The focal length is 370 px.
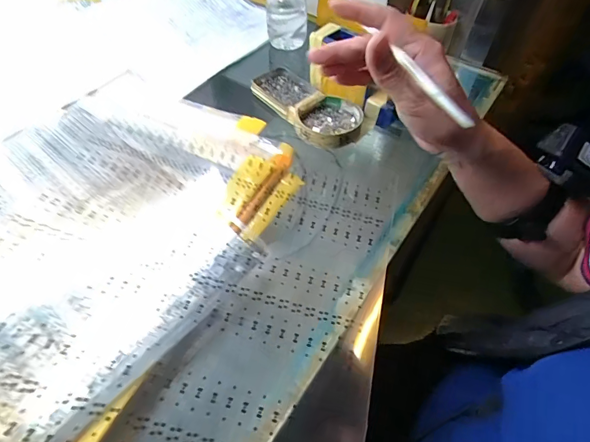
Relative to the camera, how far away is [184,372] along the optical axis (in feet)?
0.845

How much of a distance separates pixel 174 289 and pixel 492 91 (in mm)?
514

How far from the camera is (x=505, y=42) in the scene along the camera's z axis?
667 millimetres

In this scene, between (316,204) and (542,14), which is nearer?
(316,204)

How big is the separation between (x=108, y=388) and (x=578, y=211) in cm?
40.8

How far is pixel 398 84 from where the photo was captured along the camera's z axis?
263mm

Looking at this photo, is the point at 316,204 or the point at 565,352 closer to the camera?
the point at 565,352

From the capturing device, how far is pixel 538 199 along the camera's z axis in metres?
0.327

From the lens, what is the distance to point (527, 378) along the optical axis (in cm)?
26.0

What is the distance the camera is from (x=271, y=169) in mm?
366

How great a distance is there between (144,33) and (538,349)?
686 mm

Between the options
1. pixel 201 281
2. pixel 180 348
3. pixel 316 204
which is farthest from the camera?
pixel 316 204

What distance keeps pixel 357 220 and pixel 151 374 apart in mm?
214

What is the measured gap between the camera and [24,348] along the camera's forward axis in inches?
10.60

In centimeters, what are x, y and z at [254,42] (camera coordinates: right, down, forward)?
(-7.0, -31.5, 64.5)

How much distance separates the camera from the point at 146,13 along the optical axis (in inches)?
24.47

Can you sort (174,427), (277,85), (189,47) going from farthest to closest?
(189,47)
(277,85)
(174,427)

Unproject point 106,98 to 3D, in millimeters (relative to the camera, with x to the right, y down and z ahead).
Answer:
(-234, -153, 456)

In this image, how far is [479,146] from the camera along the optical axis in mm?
292

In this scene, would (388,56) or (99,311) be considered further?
(99,311)

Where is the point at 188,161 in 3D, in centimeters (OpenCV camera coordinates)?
(-10.4, -5.8, 35.8)

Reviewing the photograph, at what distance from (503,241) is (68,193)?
434 millimetres

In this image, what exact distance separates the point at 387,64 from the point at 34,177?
0.356m
